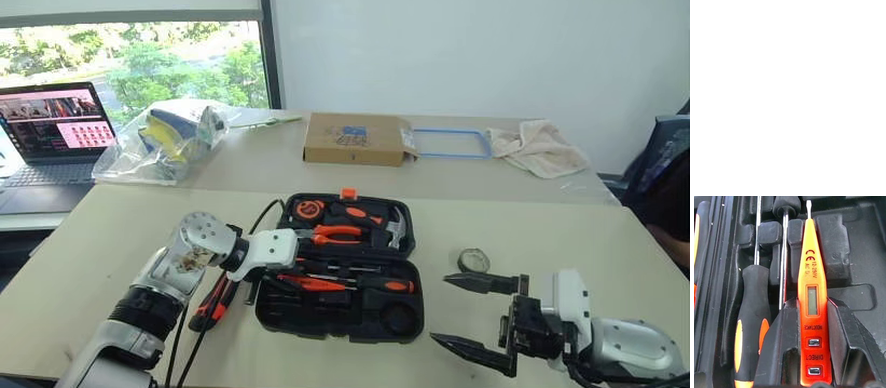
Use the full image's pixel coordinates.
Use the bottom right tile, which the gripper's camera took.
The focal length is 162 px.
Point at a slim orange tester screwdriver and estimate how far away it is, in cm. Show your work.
Location: (810, 298)
Endpoints: (797, 294), (826, 293)
Size in the image = √((826 - 797)² + (294 - 293)²) = 29 px
Physical size ≈ 1.7 cm
Distance = focal length × physical size / size in the image = 162 × 1.7 / 29 = 9.5 cm
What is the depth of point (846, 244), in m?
0.107
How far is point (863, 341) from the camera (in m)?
0.062
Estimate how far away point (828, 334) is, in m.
0.088
